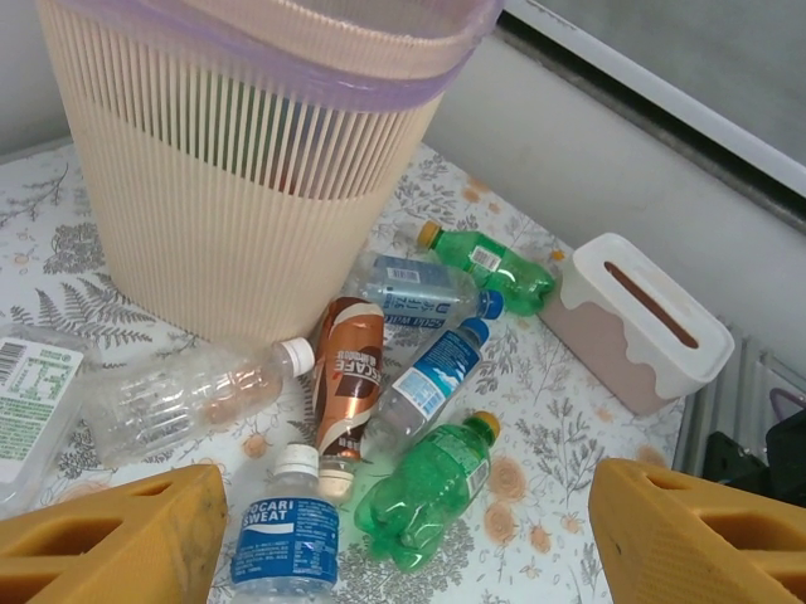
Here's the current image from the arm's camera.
Q: Robot gripper question: is the Pocari Sweat more than 40 centimeters from the fingertips in a straight line? (yes/no)
A: No.
Q: What horizontal direction, left or right, takes the Pocari Sweat to the green label in this picture?
A: Left.
